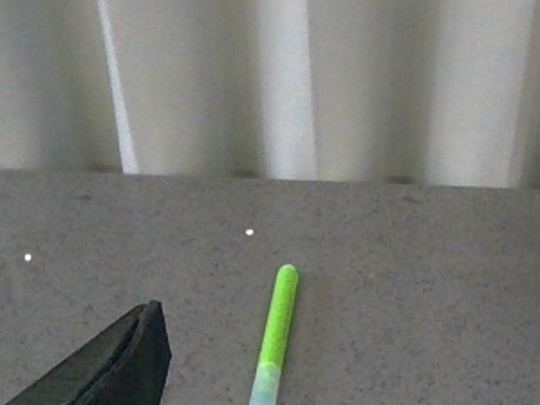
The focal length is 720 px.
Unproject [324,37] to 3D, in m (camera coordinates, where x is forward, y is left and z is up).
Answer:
(0.571, -0.044, 0.131)

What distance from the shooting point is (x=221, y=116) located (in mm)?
666

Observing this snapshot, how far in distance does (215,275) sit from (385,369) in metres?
0.154

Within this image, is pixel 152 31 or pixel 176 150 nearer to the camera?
pixel 152 31

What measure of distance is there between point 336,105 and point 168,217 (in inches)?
6.62

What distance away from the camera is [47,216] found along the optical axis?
630mm

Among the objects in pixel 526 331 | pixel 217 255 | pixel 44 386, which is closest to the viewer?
pixel 44 386

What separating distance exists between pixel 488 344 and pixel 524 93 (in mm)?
226

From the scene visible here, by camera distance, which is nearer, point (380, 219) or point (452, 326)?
point (452, 326)

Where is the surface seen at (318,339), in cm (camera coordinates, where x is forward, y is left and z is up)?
(48.8, -3.4, -9.1)

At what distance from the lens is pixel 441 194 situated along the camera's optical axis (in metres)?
0.630

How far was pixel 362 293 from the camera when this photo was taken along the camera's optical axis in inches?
20.61

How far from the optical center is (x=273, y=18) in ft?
1.912

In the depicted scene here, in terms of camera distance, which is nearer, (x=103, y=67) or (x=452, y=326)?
(x=452, y=326)

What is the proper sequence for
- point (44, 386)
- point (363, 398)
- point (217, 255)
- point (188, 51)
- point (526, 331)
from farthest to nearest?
point (188, 51), point (217, 255), point (526, 331), point (363, 398), point (44, 386)

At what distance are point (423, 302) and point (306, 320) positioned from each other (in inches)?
3.37

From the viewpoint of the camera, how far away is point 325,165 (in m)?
0.645

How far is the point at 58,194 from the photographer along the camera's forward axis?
25.95 inches

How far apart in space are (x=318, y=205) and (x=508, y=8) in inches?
8.94

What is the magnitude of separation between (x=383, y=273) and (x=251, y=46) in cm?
22.6

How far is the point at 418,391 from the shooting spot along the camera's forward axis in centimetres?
44.4

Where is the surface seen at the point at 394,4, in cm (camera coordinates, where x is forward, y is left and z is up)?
(57.1, -10.1, 16.0)

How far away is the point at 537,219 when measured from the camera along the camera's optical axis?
0.591m
